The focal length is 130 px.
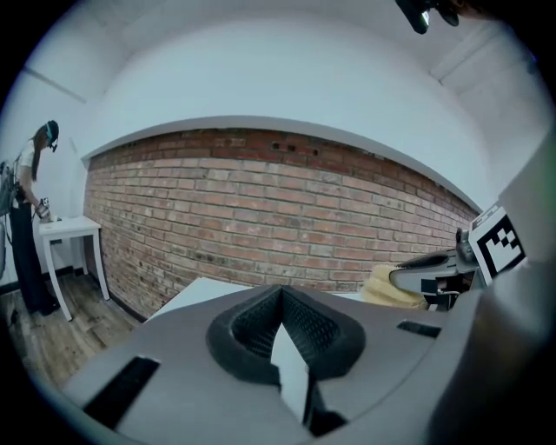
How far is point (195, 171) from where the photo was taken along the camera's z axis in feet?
1.896

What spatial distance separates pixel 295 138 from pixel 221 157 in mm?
371

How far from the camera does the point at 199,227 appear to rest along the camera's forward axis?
1.928 feet

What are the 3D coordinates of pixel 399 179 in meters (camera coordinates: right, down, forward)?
(0.688, -0.241, 0.583)

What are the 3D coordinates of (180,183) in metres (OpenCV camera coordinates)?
(-0.521, -0.197, 0.580)

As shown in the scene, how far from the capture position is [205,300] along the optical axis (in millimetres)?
353

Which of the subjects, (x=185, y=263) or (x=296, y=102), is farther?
(x=185, y=263)

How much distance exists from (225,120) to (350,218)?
730 millimetres

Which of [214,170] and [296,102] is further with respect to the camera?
[214,170]

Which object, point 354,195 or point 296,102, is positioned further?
point 354,195

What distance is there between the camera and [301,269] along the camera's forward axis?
596 mm

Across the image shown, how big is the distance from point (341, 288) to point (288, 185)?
0.588 meters

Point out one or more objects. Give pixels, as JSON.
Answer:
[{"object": "small side table", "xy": [70, 229]}, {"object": "person", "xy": [26, 227]}]

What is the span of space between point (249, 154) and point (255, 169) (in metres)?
0.083

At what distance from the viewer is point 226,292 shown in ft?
1.386

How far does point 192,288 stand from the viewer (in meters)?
0.393

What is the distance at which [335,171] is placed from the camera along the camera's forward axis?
22.88 inches

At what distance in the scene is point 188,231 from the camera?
58.8 centimetres
